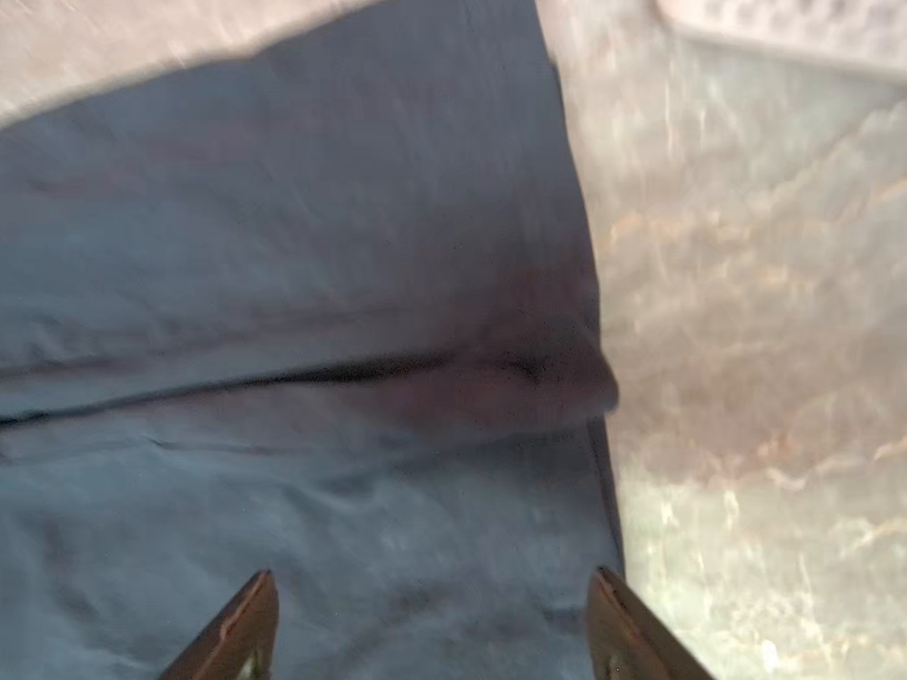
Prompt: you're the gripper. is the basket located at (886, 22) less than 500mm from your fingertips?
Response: yes

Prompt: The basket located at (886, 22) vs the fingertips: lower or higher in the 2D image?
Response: higher

